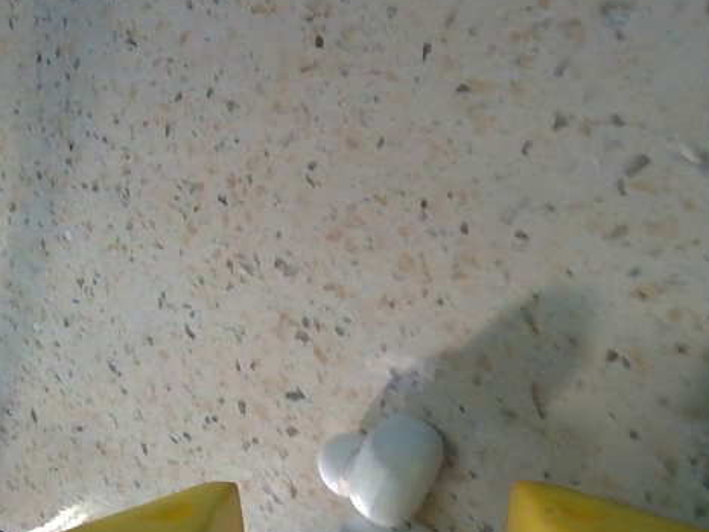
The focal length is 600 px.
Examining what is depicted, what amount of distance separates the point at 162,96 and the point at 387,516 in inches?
3.99

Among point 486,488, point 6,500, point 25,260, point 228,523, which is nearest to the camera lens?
point 228,523

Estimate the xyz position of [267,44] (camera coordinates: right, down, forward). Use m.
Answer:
(-0.017, -0.042, 0.116)

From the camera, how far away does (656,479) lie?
8.8 cm

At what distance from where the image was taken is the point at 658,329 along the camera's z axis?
0.277ft

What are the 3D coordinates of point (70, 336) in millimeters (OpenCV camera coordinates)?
(-85, 21, 179)

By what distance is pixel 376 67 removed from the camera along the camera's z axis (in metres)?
0.103

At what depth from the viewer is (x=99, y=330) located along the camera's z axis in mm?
169

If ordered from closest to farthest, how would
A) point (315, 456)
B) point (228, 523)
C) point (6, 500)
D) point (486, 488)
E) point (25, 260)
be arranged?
point (228, 523), point (486, 488), point (315, 456), point (25, 260), point (6, 500)

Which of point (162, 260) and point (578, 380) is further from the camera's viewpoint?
point (162, 260)

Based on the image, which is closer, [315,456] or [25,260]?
[315,456]

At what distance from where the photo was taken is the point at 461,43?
9.4cm

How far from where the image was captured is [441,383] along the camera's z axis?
0.352 feet

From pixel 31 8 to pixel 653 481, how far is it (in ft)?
0.584

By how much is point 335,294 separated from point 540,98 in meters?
0.052

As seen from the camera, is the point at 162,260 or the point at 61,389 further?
the point at 61,389

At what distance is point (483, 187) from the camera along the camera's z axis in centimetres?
9.6

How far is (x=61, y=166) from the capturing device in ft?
0.538

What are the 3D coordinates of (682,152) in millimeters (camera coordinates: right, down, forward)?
(44, -15, 79)

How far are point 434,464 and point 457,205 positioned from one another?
0.047 metres

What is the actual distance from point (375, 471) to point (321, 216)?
0.049 meters

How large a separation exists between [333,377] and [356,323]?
0.56 inches

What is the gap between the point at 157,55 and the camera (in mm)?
134
